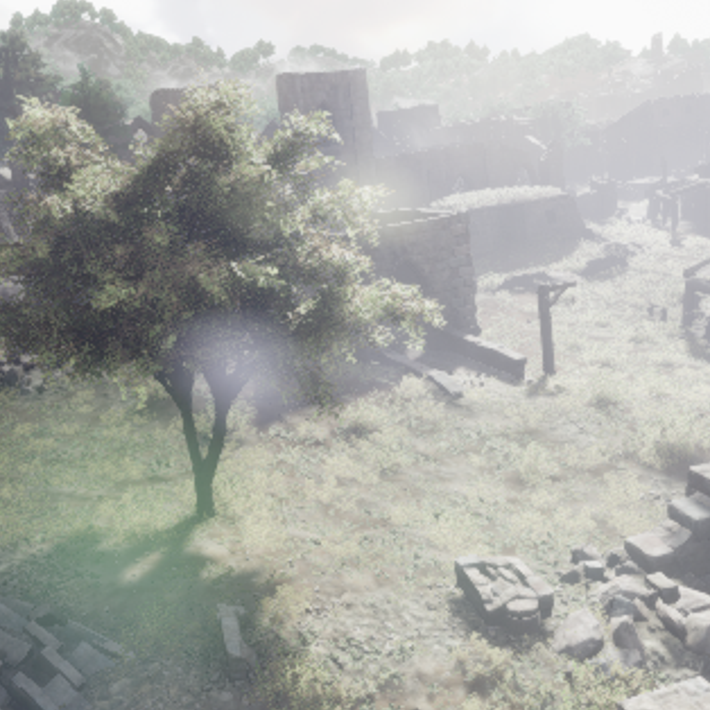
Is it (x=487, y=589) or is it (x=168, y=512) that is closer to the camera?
(x=487, y=589)

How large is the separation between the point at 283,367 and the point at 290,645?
5.28m

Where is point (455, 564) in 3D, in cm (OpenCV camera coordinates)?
(192, 397, 1478)

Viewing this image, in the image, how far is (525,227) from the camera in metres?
44.5

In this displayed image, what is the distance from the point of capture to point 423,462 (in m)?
20.1

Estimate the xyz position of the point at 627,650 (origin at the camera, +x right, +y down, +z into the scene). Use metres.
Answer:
(4.53, 4.85, 13.06)

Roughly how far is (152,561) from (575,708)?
8398mm

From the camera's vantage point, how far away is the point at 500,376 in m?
25.4

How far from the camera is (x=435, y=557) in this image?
15802 millimetres

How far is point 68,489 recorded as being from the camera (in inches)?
739

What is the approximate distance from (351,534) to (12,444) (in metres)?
11.1

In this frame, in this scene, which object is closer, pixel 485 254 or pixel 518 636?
pixel 518 636

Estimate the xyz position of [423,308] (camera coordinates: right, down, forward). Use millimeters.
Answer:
(1418, -1045, 15255)

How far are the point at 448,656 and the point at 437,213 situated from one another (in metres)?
20.3

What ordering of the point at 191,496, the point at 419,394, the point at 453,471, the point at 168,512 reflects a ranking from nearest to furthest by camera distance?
the point at 168,512 < the point at 191,496 < the point at 453,471 < the point at 419,394

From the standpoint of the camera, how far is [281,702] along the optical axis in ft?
40.0

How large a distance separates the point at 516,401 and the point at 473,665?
1109cm

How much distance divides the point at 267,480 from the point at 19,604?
6.76 m

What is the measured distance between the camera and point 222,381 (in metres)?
16.3

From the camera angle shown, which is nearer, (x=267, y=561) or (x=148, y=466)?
(x=267, y=561)

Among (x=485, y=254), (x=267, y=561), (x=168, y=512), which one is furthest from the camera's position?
(x=485, y=254)

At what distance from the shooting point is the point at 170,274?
12146 millimetres

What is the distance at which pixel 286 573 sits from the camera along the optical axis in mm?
14983
